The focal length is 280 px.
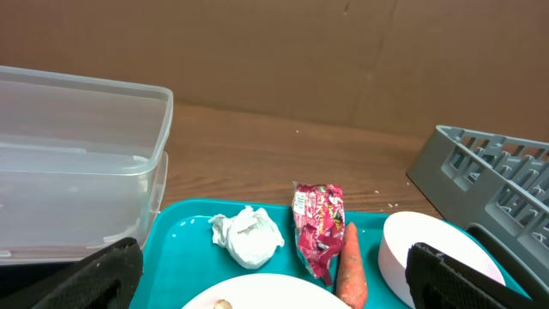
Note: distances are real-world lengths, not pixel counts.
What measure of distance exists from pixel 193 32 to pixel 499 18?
64.4 cm

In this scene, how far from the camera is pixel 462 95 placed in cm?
68.3

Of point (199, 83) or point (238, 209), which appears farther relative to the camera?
point (199, 83)

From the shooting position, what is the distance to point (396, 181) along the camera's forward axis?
505 mm

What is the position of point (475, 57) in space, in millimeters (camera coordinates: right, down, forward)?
(461, -224, 632)

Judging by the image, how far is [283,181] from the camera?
1.408 ft

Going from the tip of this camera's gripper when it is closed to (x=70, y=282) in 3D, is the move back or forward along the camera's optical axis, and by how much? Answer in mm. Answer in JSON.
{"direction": "back", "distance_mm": 32}

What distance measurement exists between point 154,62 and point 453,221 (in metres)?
0.595

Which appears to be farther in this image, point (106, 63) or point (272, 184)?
point (106, 63)

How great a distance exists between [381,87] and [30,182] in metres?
0.637

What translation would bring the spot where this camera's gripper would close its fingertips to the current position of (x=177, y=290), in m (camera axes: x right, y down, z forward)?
(-0.086, 0.086, 0.150)

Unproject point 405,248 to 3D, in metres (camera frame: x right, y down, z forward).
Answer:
(0.137, 0.098, 0.291)

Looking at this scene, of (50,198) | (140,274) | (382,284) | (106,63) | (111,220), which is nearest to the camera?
(140,274)

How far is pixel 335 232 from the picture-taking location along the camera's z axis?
0.320 metres

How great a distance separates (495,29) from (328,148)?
1.510ft

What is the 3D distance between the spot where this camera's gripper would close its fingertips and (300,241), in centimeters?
20.1

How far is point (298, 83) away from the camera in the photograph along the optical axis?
61.0cm

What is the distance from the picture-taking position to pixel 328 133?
0.620m

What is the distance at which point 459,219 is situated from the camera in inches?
15.95

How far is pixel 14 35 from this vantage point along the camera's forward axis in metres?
0.499

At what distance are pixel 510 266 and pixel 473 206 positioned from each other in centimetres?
8.4

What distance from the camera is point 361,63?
605 millimetres

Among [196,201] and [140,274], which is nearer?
[140,274]

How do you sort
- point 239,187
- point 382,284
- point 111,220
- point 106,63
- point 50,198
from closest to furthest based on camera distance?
point 50,198, point 111,220, point 382,284, point 239,187, point 106,63

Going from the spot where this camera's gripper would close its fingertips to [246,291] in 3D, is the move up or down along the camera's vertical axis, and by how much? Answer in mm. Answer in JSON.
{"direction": "down", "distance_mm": 86}

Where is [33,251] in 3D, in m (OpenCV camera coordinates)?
(-0.207, 0.083, 0.237)

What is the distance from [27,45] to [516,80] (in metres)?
1.066
